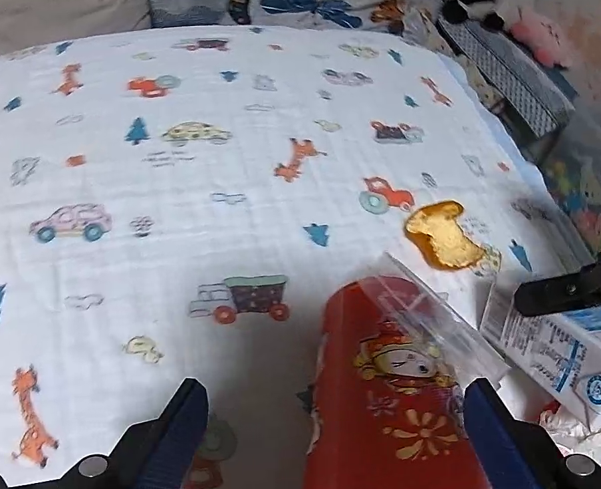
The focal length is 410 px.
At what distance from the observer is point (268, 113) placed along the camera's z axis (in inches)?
12.71

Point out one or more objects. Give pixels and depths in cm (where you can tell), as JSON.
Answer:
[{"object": "red yogurt cup", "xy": [387, 416], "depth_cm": 13.1}, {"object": "clear toy bin", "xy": [592, 171]}]

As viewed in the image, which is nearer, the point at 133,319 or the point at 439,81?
the point at 133,319

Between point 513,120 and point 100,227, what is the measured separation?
1.068 m

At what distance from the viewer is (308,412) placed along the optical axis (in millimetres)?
193

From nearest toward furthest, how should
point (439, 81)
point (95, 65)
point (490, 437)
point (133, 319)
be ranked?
point (490, 437)
point (133, 319)
point (95, 65)
point (439, 81)

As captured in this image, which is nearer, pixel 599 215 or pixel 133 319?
pixel 133 319

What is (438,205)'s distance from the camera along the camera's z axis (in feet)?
0.873

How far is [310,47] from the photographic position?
0.411 metres

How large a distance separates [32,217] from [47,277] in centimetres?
4.9

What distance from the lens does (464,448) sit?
0.394 feet

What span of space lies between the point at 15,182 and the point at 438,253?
29.5 centimetres

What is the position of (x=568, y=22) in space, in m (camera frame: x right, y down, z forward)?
(0.795, -0.705, 0.919)

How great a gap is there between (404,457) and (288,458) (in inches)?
3.08

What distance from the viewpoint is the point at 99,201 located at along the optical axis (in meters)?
0.239

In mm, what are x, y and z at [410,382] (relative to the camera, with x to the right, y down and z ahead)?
(40, 51, 140)

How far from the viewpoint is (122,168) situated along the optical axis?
0.258 m

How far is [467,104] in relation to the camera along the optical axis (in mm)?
419
